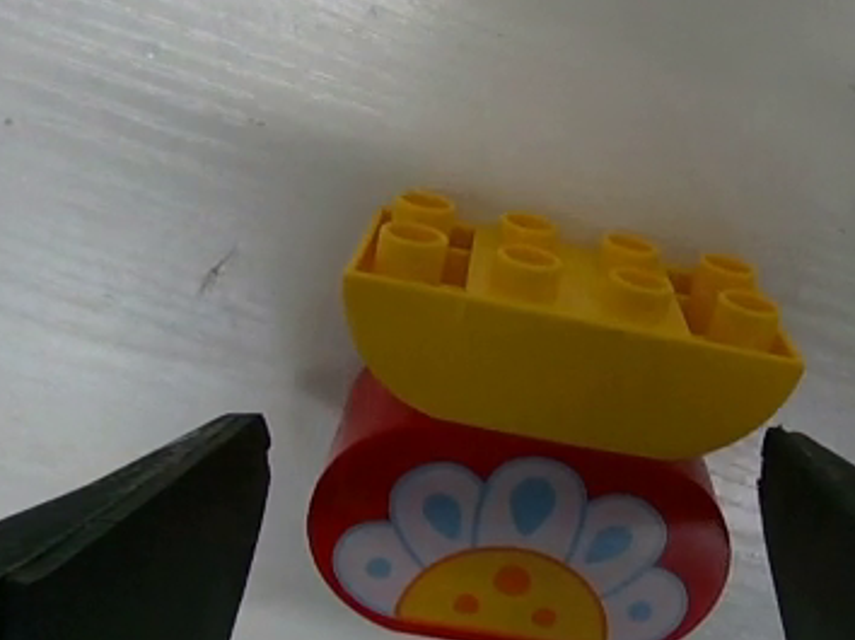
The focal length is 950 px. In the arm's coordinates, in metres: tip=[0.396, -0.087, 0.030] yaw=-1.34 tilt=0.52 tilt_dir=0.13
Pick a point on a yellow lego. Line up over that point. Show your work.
Yellow lego: at (505, 329)
Going straight down, the gripper lands at: (507, 445)
Error right in the picture: about 0.001 m
Error up in the picture: about 0.025 m
Picture right, in the arm's axes = (cos(yaw), sin(yaw)) = (cos(-1.34), sin(-1.34)) = (0.229, -0.973)
Picture up, in the arm's axes = (-sin(yaw), cos(yaw)) = (0.973, 0.229)
Move = error right * picture right + error up * picture up = 0.001 * (0.229, -0.973) + 0.025 * (0.973, 0.229) = (0.025, 0.005) m
Target = tip + move = (0.396, -0.087) + (0.025, 0.005) = (0.421, -0.082) m
Distance to move = sqrt(0.025^2 + 0.005^2) = 0.025 m
Lined up before the move (within 0.02 m)? 0.025 >= 0.02, so no
